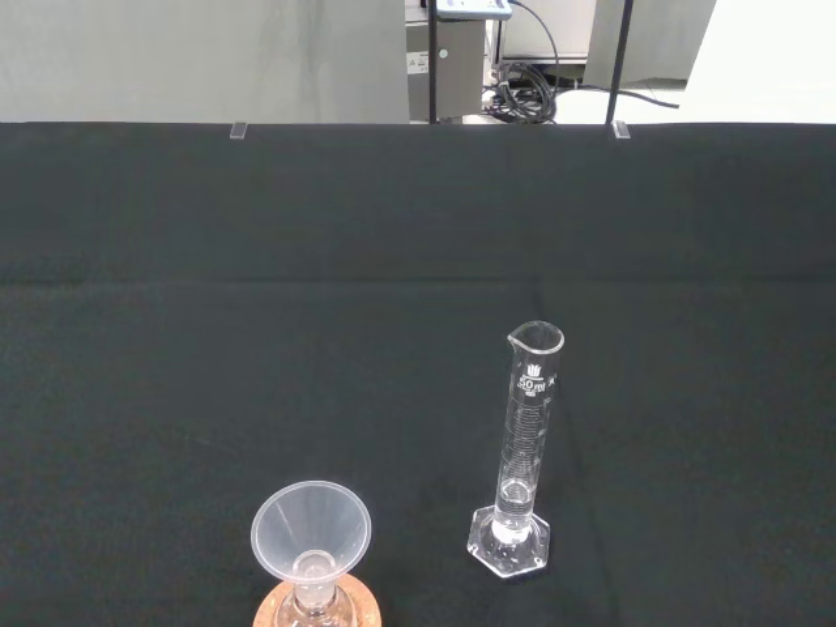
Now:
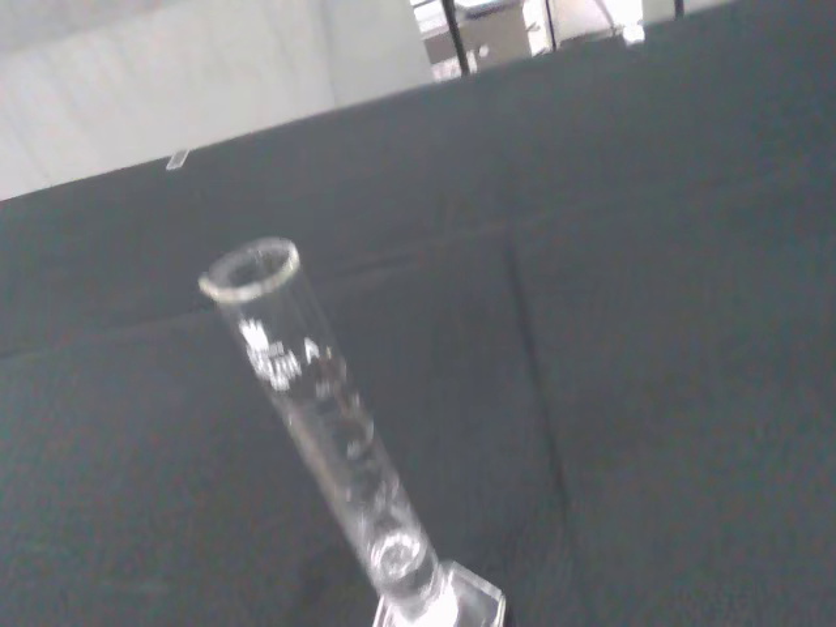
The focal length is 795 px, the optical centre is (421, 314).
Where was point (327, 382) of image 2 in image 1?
[549, 397]
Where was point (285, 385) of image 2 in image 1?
[533, 395]
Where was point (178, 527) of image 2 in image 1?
[315, 446]
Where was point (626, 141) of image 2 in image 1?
[614, 231]
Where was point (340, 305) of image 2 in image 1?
[410, 306]
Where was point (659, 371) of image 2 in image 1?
[638, 406]
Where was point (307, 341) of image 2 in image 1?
[552, 377]
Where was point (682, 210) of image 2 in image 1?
[653, 297]
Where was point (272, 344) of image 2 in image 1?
[539, 376]
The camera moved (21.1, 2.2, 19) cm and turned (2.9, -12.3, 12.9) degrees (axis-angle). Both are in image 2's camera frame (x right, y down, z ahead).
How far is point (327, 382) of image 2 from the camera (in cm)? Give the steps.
Same point in image 1: (549, 397)
Lens distortion: small
With the camera's turn undone = (549, 397) rotated by (-2.9, 12.3, -12.9) degrees = (755, 391)
Parallax in x = 755 - 327 = 428 px
Pixels from centre = 755 - 421 = 334 px
Depth = (focal length × move right - pixels from centre × move ahead) / parallax = (795 × 21.1 - 334 × 19) / 428 = (16774.5 - 6346) / 428 = 10428.5 / 428 = 24.4 cm
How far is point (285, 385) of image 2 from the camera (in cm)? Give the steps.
Same point in image 1: (533, 395)
Lens distortion: small
With the camera's turn undone = (533, 395) rotated by (-2.9, 12.3, -12.9) degrees = (737, 393)
Parallax in x = 737 - 285 = 452 px
Pixels from centre = 737 - 421 = 316 px
Depth = (focal length × move right - pixels from centre × move ahead) / parallax = (795 × 21.1 - 316 × 19) / 452 = (16774.5 - 6004) / 452 = 10770.5 / 452 = 23.8 cm
